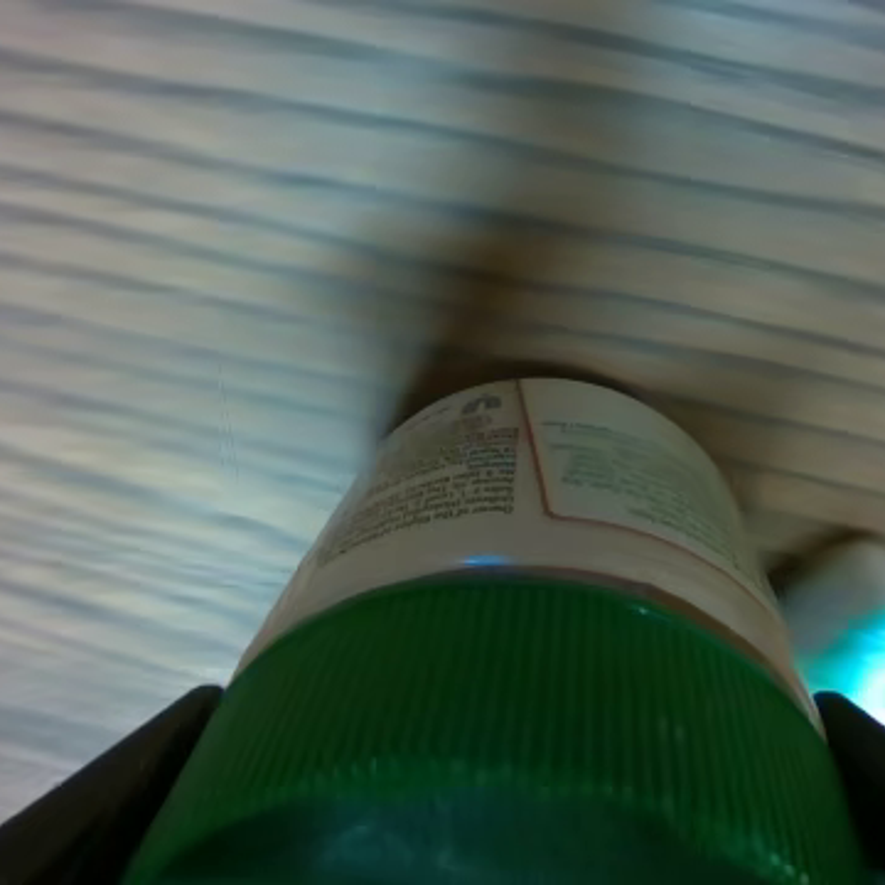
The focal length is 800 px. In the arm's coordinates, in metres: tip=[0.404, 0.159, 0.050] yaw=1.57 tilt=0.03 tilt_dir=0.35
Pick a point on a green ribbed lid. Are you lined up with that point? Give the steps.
Green ribbed lid: pixel (497, 726)
Where the gripper would land: (524, 500)
Offset right in the image ≈ -0.002 m
Offset up in the image ≈ 0.027 m, ignoring height (the point only appears below the landing spot because of the viewpoint)
Image right, in the arm's axes = (cos(yaw), sin(yaw)) = (cos(1.57), sin(1.57)) = (0.001, 1.000)
Image up, in the arm's axes = (-sin(yaw), cos(yaw)) = (-1.000, 0.001)
Move = offset right · image right + offset up · image up = -0.002 · (0.001, 1.000) + 0.027 · (-1.000, 0.001) = (-0.027, -0.002) m
New position = tip + move = (0.404, 0.159) + (-0.027, -0.002) = (0.377, 0.157) m
Length of the move = √((-0.027)² + (-0.002)²) = 0.027 m
Lined up (within 0.02 m)? 0.027 ≥ 0.02, so no
